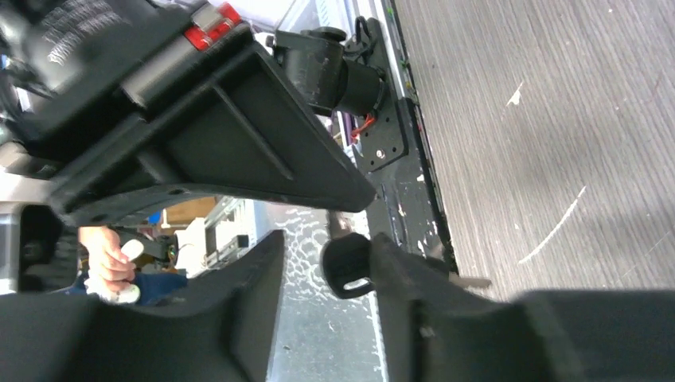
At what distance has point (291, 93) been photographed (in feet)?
0.445

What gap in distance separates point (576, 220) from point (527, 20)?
0.175 m

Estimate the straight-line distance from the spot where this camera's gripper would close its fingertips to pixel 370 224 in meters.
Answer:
0.300

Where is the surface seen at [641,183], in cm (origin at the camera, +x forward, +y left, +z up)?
(22.8, -20.7, 0.8)

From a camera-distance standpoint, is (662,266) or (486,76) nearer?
(662,266)

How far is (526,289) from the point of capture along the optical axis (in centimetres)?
28.7

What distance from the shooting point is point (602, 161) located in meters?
0.247

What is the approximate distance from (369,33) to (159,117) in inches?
15.05

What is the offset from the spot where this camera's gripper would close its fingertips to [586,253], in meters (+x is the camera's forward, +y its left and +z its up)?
(0.104, -0.191, -0.025)

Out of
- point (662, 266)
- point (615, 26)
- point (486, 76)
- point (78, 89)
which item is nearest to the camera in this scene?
point (78, 89)

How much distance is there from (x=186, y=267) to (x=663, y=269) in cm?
94.3

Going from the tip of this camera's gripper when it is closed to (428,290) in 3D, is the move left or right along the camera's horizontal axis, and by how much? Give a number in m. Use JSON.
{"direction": "right", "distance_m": 0.025}

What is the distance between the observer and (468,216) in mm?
335

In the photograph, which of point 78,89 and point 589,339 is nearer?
point 589,339

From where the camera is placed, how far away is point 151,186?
0.127 m

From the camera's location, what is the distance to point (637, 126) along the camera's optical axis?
232 millimetres

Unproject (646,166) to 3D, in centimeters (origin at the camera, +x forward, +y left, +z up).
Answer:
(22.7, -20.9, 1.9)

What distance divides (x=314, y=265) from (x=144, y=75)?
46.4 cm

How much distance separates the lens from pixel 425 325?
68 millimetres

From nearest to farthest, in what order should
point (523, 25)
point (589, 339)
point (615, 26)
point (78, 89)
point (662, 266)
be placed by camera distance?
1. point (589, 339)
2. point (78, 89)
3. point (662, 266)
4. point (615, 26)
5. point (523, 25)

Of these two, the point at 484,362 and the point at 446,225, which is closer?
the point at 484,362

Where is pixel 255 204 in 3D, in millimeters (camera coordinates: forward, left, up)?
(758, 172, -21)

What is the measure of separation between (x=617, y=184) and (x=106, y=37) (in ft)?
1.012

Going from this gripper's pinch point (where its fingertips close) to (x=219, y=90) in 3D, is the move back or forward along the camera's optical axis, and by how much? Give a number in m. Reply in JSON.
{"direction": "back", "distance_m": 0.020}

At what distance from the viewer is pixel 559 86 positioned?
0.892 ft

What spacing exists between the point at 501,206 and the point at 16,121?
1.060 feet

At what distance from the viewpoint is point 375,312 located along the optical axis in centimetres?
43.2
